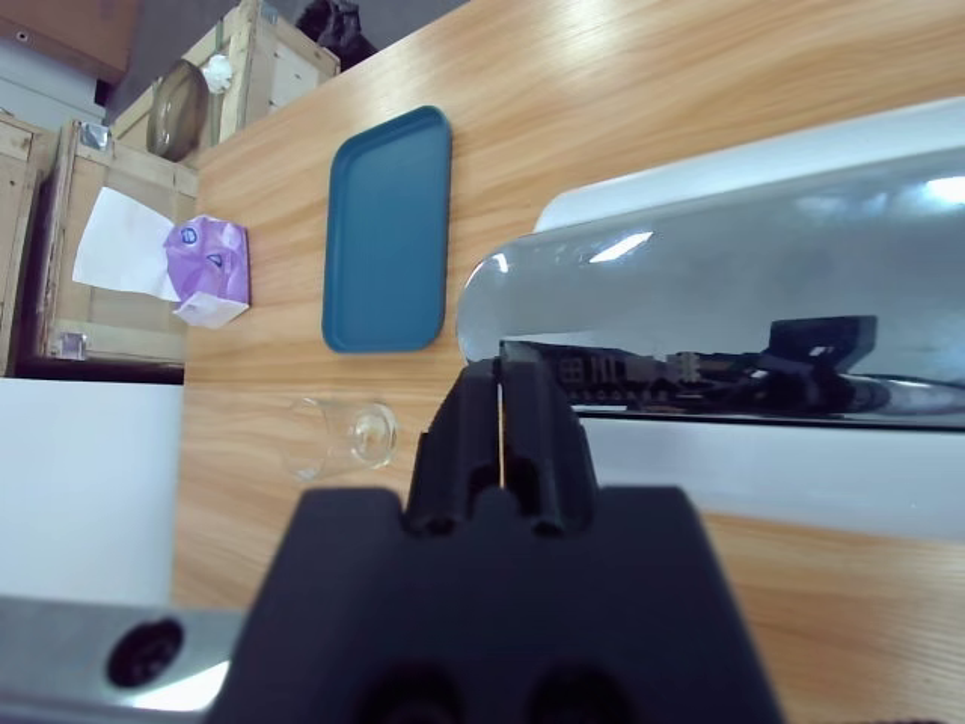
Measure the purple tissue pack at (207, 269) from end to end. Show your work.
Real span ≈ 14.9 cm
Endpoints: (204, 216), (212, 327)
Span in pixels = √((212 − 204)² + (327 − 216)²) = 111 px
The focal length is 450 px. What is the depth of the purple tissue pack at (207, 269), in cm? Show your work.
Distance = focal length × real span ÷ span in pixels = 450 × 14.9 ÷ 111 = 60.4 cm
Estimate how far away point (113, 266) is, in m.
0.514
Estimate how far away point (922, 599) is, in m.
0.228
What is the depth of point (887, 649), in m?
0.234
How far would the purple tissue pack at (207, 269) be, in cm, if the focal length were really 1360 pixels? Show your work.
Distance = focal length × real span ÷ span in pixels = 1360 × 14.9 ÷ 111 = 182.6 cm
